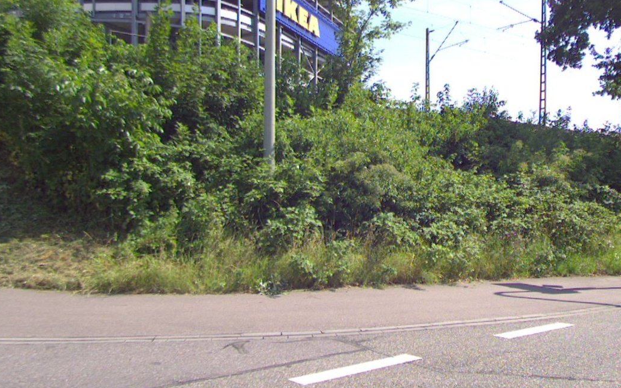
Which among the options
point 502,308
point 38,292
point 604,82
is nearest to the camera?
point 502,308

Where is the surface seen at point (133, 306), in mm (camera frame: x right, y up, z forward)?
(-2619, -1617, 9131)

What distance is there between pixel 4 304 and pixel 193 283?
2795mm

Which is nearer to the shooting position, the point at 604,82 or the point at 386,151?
the point at 386,151

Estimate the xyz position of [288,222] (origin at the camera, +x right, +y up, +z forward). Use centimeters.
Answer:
(-40, -53, 1171)

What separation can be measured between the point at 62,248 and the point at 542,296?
8899 mm

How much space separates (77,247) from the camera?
1166 cm

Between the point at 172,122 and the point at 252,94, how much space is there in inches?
91.2

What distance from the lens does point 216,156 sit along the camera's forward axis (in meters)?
13.5

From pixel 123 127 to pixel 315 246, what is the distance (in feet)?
17.4

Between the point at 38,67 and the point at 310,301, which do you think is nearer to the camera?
the point at 310,301

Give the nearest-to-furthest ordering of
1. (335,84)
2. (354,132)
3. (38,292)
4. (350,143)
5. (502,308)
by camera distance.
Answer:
1. (502,308)
2. (38,292)
3. (350,143)
4. (354,132)
5. (335,84)

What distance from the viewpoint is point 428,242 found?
12642mm

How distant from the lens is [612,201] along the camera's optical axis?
18.5m

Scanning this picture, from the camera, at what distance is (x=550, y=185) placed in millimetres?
16486

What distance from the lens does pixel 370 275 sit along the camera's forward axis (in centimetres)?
1121

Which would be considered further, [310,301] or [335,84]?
[335,84]

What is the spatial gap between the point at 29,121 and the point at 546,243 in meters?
12.2

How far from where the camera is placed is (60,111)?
47.5 feet

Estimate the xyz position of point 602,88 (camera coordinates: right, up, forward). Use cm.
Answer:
(1658, 576, 3246)

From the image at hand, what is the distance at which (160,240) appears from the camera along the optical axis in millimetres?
11450

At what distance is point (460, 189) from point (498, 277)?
2.27m

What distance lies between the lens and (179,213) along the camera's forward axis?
12597mm
